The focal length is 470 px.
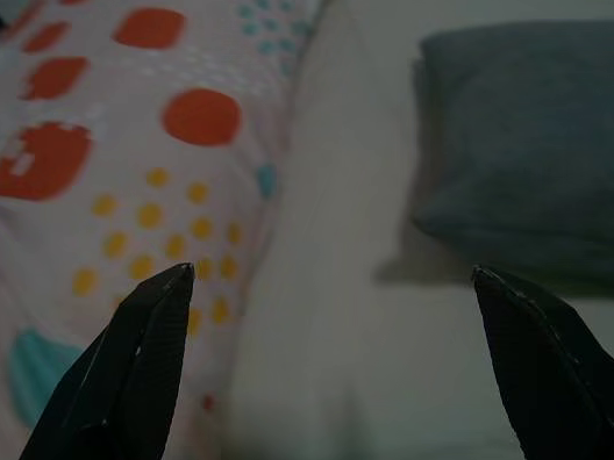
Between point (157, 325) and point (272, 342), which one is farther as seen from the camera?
point (272, 342)

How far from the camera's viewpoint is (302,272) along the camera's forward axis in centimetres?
37.6

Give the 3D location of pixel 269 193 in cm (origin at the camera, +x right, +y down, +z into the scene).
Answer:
(-3.1, -2.8, 37.0)

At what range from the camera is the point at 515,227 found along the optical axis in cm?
27.6

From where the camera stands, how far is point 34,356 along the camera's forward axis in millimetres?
251

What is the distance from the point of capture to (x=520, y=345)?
0.302 feet

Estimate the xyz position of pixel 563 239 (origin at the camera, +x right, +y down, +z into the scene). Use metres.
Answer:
(0.150, 0.006, 0.278)

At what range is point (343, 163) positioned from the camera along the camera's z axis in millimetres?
437

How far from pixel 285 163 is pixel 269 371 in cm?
18.4

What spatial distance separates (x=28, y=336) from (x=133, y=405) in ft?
0.73

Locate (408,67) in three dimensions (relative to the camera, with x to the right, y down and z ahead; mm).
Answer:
(113, -181, 524)

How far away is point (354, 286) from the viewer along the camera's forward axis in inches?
14.48

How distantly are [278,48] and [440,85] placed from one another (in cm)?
14.9

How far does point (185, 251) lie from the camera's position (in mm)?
289

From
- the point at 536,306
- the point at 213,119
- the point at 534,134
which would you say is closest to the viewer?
the point at 536,306

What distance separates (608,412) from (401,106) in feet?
1.46

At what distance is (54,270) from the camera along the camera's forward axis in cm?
26.4

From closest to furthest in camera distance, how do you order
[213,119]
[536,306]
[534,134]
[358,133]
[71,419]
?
[71,419] → [536,306] → [534,134] → [213,119] → [358,133]

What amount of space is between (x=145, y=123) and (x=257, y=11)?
7.14 inches

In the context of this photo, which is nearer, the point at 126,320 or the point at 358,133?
the point at 126,320

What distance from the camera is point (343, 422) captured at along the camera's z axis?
1.052ft

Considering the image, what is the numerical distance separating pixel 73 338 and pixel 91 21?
295 millimetres

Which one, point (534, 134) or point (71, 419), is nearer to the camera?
point (71, 419)
